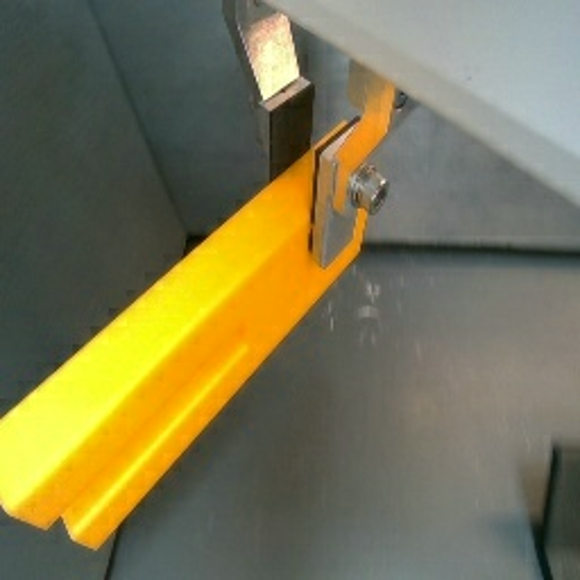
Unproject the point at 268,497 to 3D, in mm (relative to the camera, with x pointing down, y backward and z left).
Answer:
(81, -185, 8)

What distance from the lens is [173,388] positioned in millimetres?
128

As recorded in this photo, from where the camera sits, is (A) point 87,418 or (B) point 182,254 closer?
(A) point 87,418

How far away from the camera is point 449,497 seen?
18.4 centimetres

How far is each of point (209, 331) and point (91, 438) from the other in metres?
0.04

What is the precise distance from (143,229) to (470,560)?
232 millimetres

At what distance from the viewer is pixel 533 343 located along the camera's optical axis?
0.23m

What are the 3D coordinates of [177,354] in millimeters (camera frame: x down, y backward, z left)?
(16, -121, 36)

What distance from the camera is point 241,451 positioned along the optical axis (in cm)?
19.7

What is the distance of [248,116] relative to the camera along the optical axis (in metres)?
0.25

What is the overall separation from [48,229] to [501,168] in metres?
0.29

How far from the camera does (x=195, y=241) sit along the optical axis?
0.876 ft

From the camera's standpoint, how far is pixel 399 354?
225 mm

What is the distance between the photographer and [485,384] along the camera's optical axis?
21.5 centimetres

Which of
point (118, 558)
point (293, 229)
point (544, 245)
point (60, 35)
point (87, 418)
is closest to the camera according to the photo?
point (87, 418)

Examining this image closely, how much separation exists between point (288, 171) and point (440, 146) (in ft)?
0.49

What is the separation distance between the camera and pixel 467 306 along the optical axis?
9.53 inches

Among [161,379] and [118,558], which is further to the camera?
[118,558]

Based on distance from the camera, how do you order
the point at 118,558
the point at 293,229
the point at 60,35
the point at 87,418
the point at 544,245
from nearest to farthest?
the point at 87,418
the point at 293,229
the point at 118,558
the point at 60,35
the point at 544,245

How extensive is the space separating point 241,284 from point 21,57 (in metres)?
0.18

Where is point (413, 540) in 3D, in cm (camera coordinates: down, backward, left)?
(9.3, -17.5, -6.5)

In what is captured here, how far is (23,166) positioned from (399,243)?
23.4 cm

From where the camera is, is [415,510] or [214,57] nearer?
[415,510]
